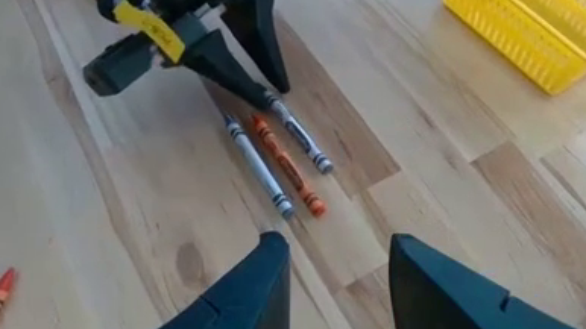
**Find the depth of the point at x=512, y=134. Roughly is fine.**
approximately 35 centimeters

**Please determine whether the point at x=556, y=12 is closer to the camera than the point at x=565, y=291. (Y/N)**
N

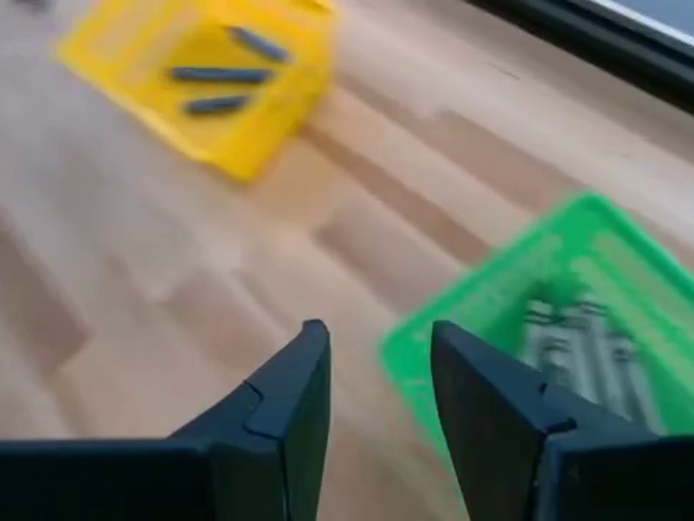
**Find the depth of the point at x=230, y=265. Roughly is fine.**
approximately 28 centimeters

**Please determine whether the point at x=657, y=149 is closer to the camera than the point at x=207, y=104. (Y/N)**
Y

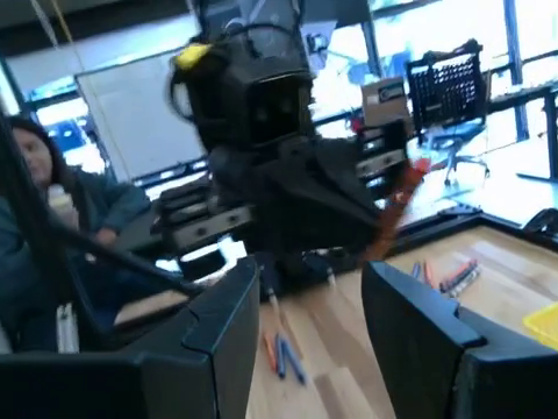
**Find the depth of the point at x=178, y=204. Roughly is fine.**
approximately 22 centimeters

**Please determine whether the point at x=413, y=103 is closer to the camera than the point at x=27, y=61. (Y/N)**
Y

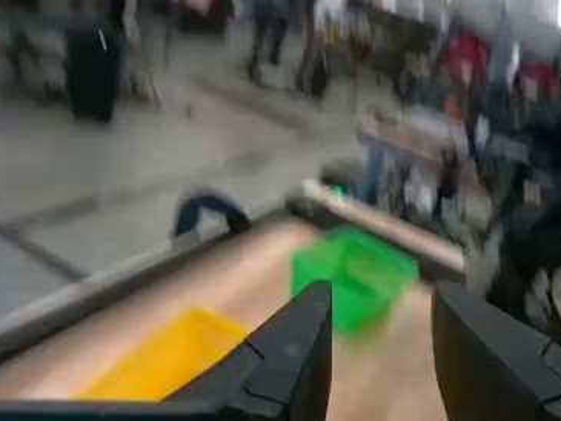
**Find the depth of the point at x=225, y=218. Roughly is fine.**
approximately 70 centimeters

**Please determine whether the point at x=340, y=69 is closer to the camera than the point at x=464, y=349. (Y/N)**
N

